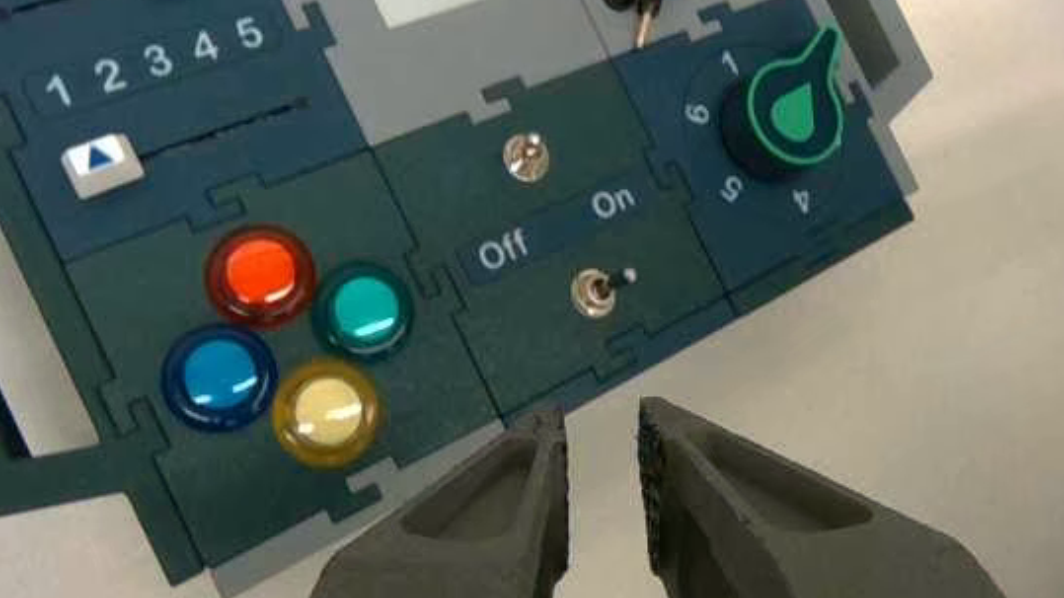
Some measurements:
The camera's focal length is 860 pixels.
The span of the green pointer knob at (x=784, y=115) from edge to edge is 49mm.
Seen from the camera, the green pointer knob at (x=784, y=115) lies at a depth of 321mm.
